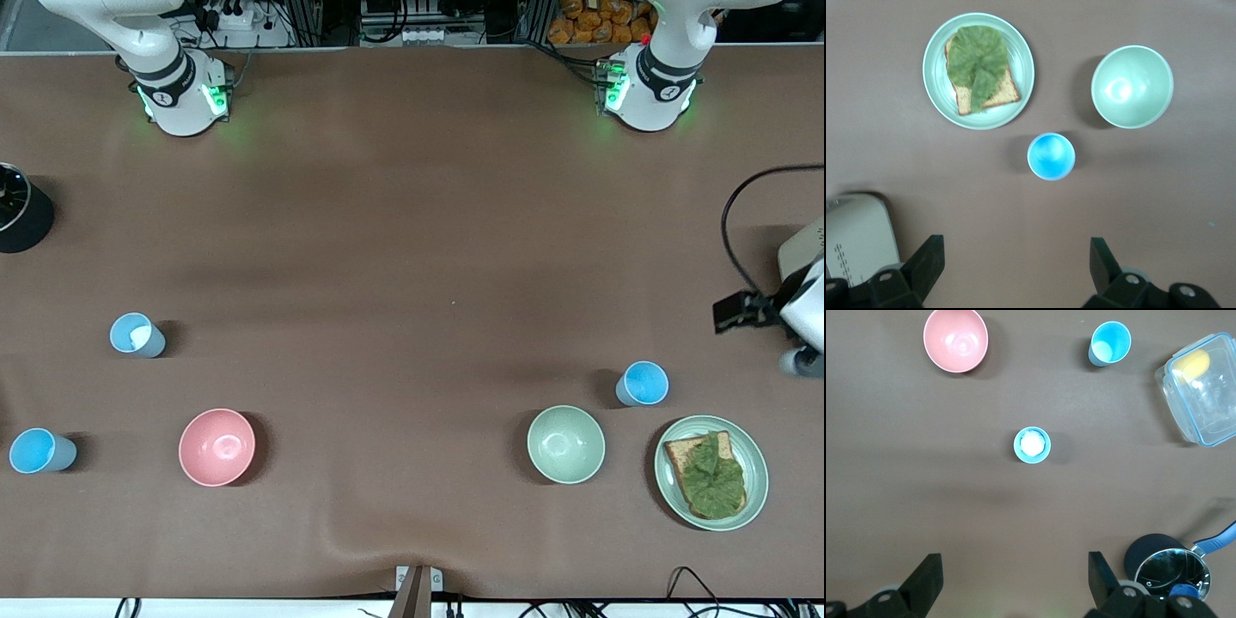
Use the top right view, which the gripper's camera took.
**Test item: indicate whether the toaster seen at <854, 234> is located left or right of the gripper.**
Left, judging by the image.

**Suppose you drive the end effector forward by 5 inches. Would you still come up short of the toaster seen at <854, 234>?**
Yes.

